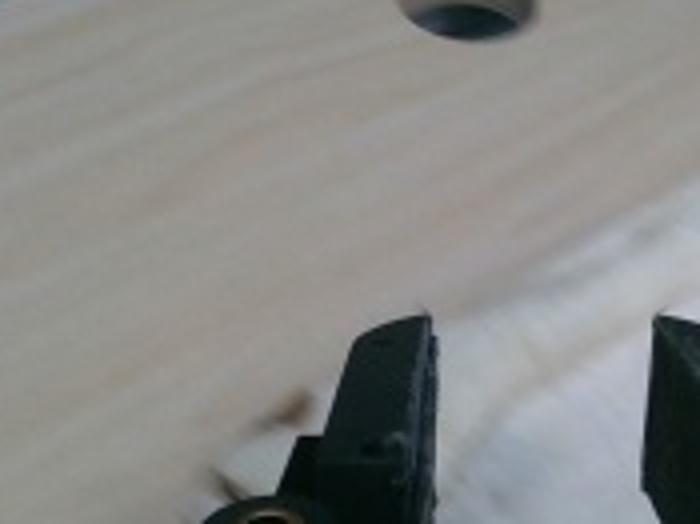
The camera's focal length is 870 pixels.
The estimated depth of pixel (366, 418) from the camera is 8.1 cm.
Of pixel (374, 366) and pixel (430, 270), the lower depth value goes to pixel (374, 366).
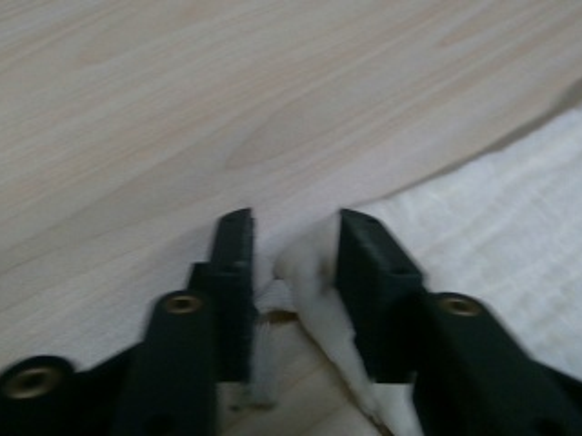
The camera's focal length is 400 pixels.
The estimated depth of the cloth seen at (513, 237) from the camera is 12.6 cm.
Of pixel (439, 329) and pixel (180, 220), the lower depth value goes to pixel (439, 329).
